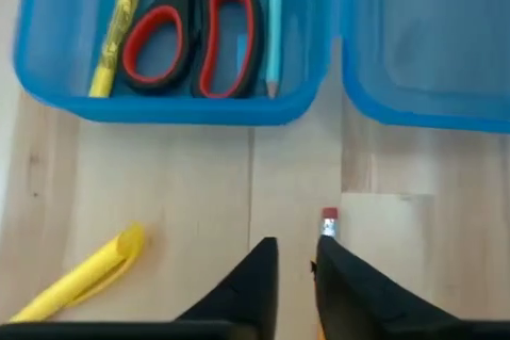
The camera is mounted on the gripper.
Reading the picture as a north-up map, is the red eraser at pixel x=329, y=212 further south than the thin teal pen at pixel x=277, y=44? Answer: yes
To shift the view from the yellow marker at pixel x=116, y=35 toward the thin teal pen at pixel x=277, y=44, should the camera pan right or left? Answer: right
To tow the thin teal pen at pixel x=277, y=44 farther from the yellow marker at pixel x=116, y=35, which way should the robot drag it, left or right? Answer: right
